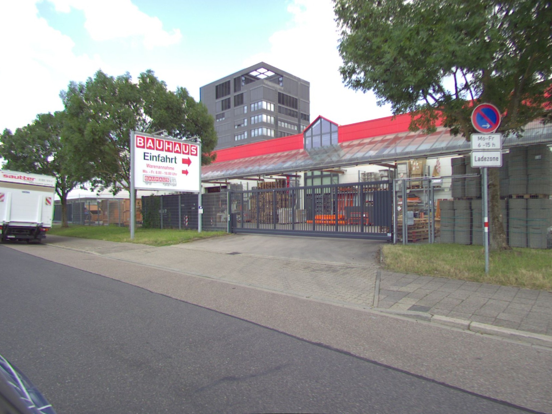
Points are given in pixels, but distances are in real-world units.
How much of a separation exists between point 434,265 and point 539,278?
6.47ft

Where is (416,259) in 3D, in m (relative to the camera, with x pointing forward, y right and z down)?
(8.51, 3.55, 1.27)

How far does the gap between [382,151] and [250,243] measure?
585 inches

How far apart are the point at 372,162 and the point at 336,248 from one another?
13057 millimetres

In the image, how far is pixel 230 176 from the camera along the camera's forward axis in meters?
35.5

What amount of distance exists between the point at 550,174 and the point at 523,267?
4.59 meters

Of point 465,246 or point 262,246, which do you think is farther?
point 262,246

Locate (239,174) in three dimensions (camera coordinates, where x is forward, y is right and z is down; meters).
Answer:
(34.76, -3.64, -3.16)

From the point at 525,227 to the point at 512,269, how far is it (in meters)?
4.68

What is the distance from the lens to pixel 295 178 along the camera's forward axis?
114ft

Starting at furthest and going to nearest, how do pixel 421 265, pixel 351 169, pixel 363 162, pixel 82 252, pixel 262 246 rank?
pixel 351 169, pixel 363 162, pixel 82 252, pixel 262 246, pixel 421 265

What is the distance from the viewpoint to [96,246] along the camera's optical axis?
17.4 m

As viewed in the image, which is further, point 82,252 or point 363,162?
point 363,162

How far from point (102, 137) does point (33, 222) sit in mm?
5558

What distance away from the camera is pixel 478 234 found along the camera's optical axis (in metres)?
11.3

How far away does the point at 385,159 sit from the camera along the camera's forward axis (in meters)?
23.6

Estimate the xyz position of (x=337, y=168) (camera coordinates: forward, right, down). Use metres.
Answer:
(26.40, 4.76, -2.86)

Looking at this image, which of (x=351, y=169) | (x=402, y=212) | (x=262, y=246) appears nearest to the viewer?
(x=402, y=212)

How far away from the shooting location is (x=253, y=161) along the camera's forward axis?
40680 mm

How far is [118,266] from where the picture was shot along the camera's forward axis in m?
10.9

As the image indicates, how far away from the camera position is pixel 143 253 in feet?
45.4

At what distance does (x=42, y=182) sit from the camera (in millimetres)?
18960

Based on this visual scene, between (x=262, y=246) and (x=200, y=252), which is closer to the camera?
(x=200, y=252)
